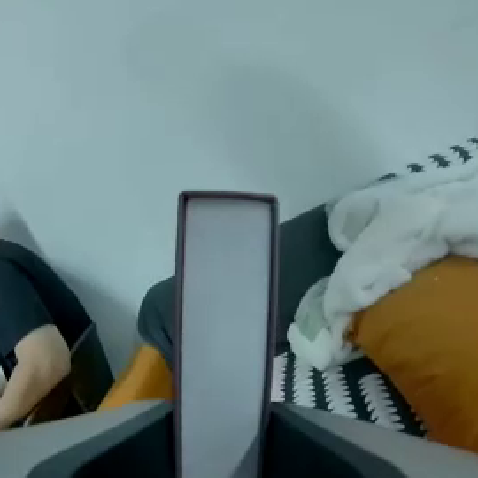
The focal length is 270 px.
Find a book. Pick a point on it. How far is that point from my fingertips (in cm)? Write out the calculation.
Where the fingertips would meet: at (212, 398), depth ≈ 10.7 cm
Book: at (225, 354), depth ≈ 9.2 cm
Forward = object depth − fingertip depth = 9.2 − 10.7 = -1.5 cm
Right of the fingertips ≈ 0.6 cm
Down from the fingertips ≈ -2.4 cm
Distance = √(forward² + right² + down²) = √((-1.5)² + 0.6² + (-2.4)²) = 2.9 cm
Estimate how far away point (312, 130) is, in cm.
55.6
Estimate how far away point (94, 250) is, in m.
0.73
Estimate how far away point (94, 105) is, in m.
0.59
